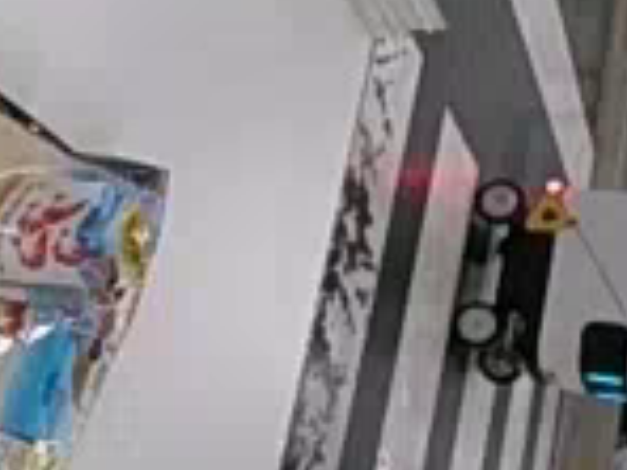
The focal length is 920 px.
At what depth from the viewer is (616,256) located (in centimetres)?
363.6

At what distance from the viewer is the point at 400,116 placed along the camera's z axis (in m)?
2.99

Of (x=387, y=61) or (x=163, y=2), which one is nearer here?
(x=163, y=2)

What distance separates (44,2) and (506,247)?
12.226 ft

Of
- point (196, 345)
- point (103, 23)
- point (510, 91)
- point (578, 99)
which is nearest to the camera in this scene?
point (103, 23)

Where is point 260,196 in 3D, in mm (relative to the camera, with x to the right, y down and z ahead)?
(-29, -20, 474)

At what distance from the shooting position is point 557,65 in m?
5.25

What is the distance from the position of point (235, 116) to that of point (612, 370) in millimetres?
3350

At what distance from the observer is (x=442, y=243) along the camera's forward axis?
3.54 m

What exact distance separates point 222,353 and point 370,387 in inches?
98.90

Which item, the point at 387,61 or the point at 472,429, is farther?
the point at 472,429

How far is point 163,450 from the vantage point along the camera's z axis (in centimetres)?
40.4

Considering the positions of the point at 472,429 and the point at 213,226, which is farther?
the point at 472,429

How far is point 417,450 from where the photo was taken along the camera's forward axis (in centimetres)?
344.9

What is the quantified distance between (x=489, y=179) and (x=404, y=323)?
1.13 meters

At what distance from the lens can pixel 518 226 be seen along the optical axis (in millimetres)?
3828

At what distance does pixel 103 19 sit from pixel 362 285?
246.9 cm

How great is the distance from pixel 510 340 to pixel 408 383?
2.070 ft

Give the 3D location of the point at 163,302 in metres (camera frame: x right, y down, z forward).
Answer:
(-0.066, 0.029, 0.395)

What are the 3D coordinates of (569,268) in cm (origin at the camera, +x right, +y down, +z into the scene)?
(94.6, 12.6, 366.7)

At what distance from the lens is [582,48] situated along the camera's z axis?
595.6cm

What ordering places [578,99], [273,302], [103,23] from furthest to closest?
1. [578,99]
2. [273,302]
3. [103,23]

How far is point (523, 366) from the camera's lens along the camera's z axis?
149.72 inches
